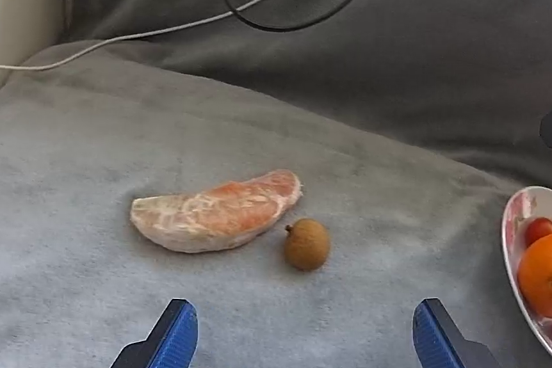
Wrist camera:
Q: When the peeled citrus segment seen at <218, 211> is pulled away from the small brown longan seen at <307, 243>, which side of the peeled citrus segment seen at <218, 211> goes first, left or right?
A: Left.
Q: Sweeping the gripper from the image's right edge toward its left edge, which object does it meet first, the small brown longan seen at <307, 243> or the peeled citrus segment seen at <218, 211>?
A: The small brown longan.
